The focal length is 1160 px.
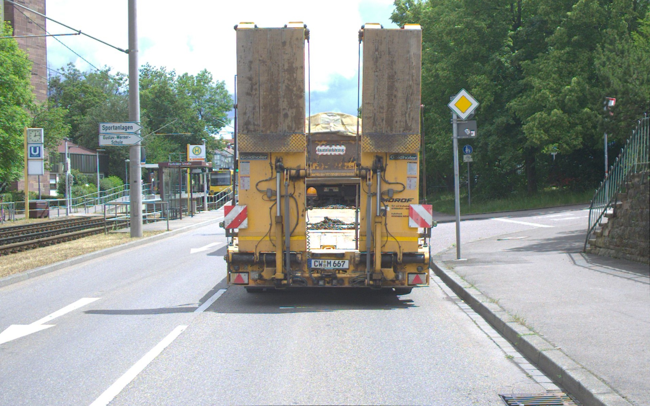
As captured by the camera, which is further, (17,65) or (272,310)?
(17,65)

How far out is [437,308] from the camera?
46.8ft

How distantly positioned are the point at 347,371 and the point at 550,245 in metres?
14.8

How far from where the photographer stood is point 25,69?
200 feet

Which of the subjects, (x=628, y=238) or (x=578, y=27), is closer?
(x=628, y=238)

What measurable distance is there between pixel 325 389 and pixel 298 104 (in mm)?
5641

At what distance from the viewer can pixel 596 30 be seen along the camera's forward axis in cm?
4405

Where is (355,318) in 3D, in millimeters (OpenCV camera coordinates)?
(384, 1389, 13519)

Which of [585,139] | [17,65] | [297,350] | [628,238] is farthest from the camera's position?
[17,65]

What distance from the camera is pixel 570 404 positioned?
8.17 meters

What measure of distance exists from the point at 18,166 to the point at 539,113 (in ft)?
92.1

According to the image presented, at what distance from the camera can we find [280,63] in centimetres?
1369

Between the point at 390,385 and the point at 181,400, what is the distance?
161 cm

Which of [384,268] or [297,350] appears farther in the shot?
[384,268]

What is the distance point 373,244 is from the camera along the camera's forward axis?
13946mm

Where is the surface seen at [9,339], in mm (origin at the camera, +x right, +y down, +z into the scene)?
(-3119, 1386, 11545)

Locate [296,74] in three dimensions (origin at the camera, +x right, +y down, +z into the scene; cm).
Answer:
(-32, -146, 1373)

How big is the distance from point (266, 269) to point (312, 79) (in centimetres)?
236

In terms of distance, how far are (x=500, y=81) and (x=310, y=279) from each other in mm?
35141

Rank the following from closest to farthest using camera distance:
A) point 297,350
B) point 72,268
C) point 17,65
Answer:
point 297,350 → point 72,268 → point 17,65

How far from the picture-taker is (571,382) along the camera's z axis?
8.68 metres

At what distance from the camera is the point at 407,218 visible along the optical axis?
550 inches

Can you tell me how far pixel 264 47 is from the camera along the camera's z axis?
45.0 ft
